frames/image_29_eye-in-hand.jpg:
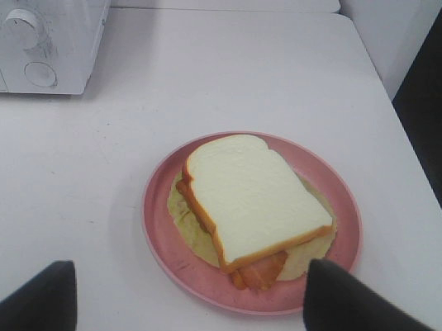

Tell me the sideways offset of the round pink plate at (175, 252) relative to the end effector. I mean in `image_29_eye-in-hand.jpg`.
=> 10 mm left.
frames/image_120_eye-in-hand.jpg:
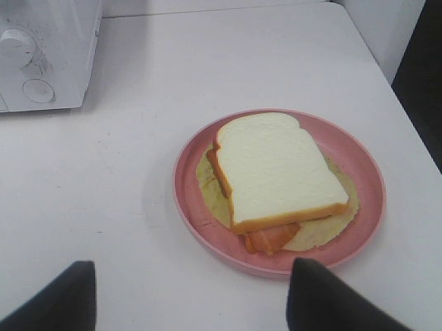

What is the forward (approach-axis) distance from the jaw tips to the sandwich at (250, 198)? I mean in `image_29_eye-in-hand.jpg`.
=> 241 mm.
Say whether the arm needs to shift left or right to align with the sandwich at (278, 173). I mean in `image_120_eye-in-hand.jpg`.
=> Right.
